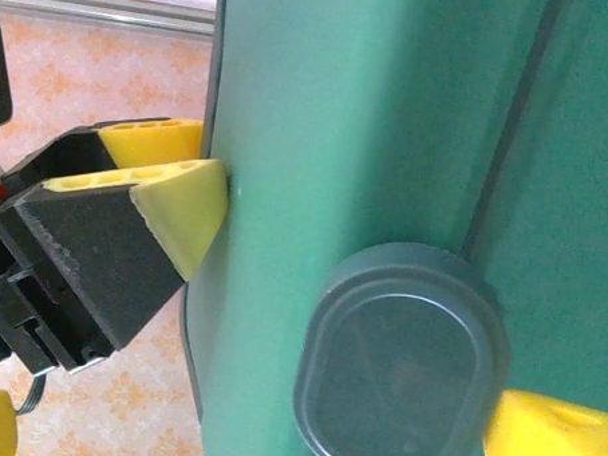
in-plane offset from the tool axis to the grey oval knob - right 2.6 centimeters; up 0.8 centimeters
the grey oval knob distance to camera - 9.3 centimeters
